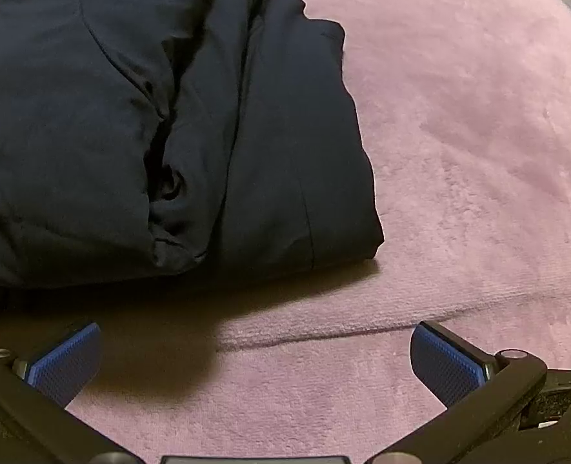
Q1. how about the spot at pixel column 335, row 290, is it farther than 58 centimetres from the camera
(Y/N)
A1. N

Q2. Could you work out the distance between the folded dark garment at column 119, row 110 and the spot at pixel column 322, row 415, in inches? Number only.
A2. 7.1

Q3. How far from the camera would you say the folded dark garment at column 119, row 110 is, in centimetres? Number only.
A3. 19.8

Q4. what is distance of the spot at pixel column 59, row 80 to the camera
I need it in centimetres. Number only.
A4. 20.2

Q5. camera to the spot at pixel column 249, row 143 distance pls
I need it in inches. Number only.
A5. 9.6

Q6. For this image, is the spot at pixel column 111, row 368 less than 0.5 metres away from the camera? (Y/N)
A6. Y

